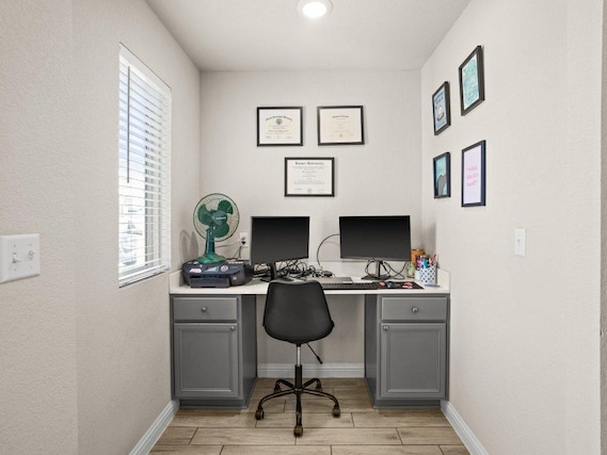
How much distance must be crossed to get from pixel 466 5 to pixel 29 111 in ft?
7.35

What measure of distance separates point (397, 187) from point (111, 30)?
87.5 inches

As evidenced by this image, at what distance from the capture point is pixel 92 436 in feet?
5.29

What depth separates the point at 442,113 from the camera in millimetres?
2572

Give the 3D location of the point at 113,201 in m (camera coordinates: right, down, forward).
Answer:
(-0.89, -0.12, 1.79)

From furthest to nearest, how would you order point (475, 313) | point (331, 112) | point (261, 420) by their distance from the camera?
point (331, 112) → point (261, 420) → point (475, 313)

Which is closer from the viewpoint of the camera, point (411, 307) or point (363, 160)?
point (411, 307)

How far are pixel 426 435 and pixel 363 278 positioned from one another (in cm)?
111

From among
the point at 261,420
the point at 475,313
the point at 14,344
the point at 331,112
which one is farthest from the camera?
the point at 331,112

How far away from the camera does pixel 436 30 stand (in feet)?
8.02

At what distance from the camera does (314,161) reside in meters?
3.12

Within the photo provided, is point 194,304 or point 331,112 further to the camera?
point 331,112

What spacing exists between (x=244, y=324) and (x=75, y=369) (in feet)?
4.96

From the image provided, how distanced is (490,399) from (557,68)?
4.97 ft

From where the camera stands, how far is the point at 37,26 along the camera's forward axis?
973 millimetres

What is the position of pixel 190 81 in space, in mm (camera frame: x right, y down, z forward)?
(-861, -1114, 2904)

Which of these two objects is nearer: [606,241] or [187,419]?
[606,241]

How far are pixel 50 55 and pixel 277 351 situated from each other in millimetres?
2643

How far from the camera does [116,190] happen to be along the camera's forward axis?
5.98ft

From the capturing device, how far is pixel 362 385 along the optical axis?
298cm

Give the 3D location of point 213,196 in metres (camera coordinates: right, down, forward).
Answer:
(-0.64, -0.22, 2.74)

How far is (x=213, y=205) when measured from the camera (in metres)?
2.75

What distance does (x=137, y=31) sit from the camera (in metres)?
2.03
